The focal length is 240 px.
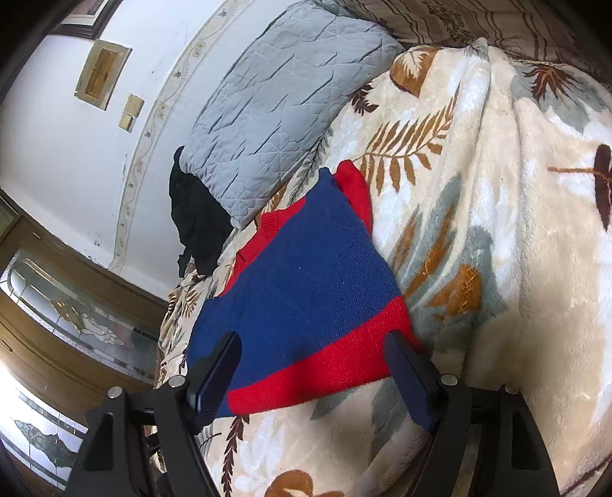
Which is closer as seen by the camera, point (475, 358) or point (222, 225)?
point (475, 358)

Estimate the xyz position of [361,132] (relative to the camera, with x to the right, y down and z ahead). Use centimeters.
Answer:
(7.3, -19.4, 28.8)

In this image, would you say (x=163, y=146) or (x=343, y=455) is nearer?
(x=343, y=455)

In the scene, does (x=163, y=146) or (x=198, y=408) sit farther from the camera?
(x=163, y=146)

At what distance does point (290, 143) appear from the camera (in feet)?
1.310

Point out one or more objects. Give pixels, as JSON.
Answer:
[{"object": "white wall", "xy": [76, 153]}]

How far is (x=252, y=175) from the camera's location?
0.437m

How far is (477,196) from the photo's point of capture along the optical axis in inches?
3.92

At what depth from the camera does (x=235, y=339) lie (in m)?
0.106

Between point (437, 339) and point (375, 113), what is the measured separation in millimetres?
313

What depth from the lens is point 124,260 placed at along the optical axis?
1.200 m

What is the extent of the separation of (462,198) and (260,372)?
0.668ft

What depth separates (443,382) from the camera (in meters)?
0.067

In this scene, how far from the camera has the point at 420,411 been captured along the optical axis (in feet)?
0.213

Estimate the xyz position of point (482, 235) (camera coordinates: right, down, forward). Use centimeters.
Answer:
(8.2, -1.6, 9.0)

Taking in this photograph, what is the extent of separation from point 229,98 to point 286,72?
6.20 inches

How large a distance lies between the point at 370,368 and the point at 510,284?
8.7 cm

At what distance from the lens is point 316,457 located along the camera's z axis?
0.393 ft
